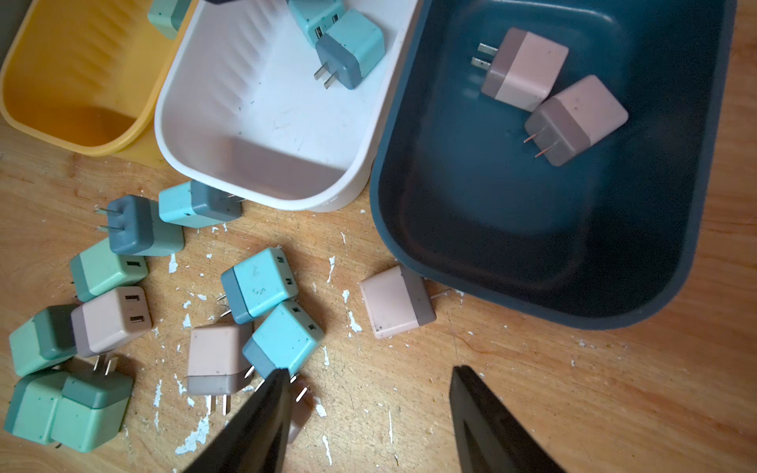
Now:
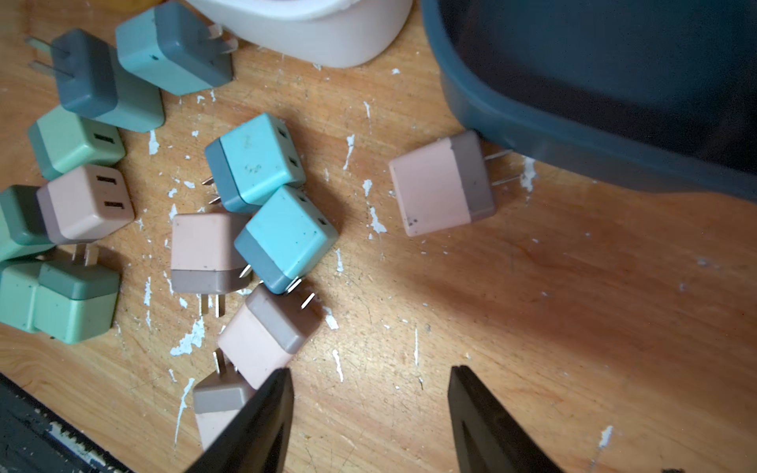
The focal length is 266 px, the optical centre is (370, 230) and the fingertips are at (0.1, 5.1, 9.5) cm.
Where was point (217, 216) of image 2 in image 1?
[228, 329]
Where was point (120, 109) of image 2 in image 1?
[153, 246]
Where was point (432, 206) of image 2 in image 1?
[391, 316]
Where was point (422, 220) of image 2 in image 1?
[385, 327]
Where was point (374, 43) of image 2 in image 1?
[345, 201]
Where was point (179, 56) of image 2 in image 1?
[206, 212]
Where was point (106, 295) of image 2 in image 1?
[120, 400]
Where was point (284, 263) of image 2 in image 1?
[282, 365]
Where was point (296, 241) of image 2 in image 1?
[292, 346]
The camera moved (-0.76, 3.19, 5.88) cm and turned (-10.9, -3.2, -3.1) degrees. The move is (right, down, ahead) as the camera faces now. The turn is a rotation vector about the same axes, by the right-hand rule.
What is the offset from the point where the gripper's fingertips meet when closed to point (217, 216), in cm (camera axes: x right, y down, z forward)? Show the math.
Same point in image 1: (228, 329)
Lens distortion: small, but non-square pixels can throw off triangulation
Depth: about 15.8 cm
Right of the camera = (x - centre x) * depth / focal length = (217 - 370) * 15.8 / 266 = -9.1 cm
Down from the camera = (y - centre y) * depth / focal length = (216 - 230) * 15.8 / 266 = -0.8 cm
Offset = (right, down, depth) - fingertips = (-9.1, -0.8, 15.8) - (0.1, 5.1, 9.5) = (-9.2, -5.9, 6.3) cm
Between the fingers? no
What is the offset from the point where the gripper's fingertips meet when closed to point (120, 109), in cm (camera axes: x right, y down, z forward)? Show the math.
Same point in image 1: (153, 246)
Lens distortion: small, but non-square pixels can throw off triangulation
Depth: about 16.7 cm
Right of the camera: about -15.8 cm
Down from the camera: about -7.1 cm
Offset = (right, down, depth) - fingertips = (-15.8, -7.1, 16.7) - (0.1, 5.1, 9.5) = (-15.9, -12.2, 7.2) cm
Between the fingers? no
